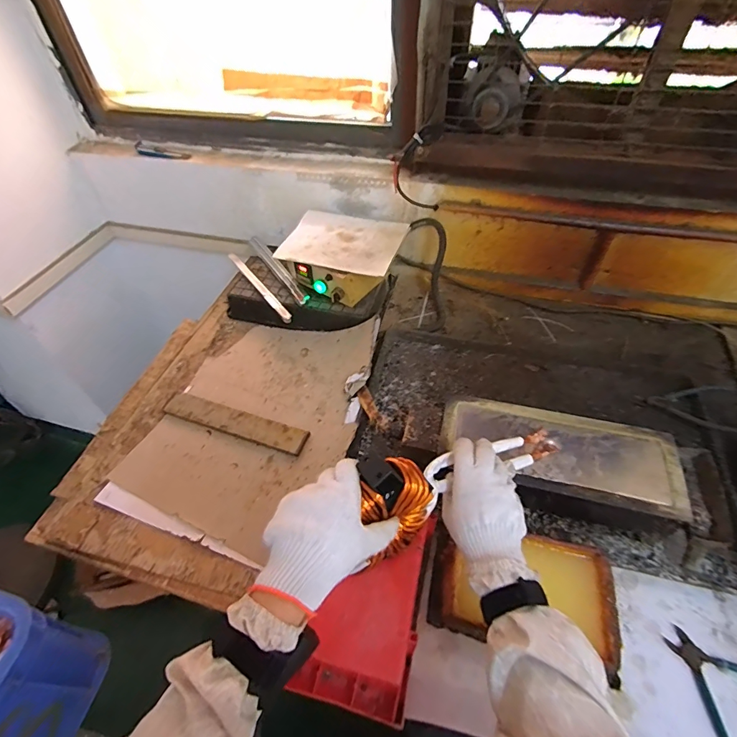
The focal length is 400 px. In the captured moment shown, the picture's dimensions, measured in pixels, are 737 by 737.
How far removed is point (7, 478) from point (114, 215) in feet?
4.131

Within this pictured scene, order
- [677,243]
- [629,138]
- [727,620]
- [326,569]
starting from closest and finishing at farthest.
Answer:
[326,569] → [727,620] → [629,138] → [677,243]

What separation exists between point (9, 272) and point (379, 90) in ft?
3.560

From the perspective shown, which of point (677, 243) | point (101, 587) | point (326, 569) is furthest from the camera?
point (101, 587)

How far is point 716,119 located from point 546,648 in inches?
34.15

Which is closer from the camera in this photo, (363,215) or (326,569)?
(326,569)

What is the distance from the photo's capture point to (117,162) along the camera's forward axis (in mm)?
1106

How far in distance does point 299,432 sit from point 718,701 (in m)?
0.673

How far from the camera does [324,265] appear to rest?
86.2 centimetres

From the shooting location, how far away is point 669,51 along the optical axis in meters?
0.647

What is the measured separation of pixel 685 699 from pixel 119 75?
1.603 m

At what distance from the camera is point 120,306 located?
1.573m

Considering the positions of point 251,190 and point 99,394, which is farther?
point 99,394

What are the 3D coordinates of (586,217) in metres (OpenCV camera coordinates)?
(0.454, -0.315, 0.845)

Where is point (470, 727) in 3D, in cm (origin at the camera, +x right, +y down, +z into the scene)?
(11.3, 39.7, 44.7)

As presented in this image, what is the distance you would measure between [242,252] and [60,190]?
50.4 centimetres

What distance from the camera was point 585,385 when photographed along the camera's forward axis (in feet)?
2.624

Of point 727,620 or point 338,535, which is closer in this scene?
point 338,535

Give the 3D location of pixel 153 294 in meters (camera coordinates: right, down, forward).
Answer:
(-0.870, -0.298, 1.639)

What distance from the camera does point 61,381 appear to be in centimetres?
159.1

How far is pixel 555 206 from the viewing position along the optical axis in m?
0.850

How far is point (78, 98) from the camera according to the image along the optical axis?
1.100m

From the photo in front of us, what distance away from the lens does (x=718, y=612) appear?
550 mm
